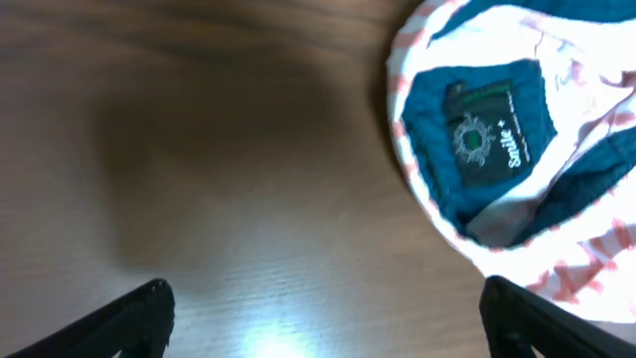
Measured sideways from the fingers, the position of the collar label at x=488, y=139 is 102 mm right.
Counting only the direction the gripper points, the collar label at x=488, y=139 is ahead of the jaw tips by 115 mm.
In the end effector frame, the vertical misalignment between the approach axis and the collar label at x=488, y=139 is 8 mm up.
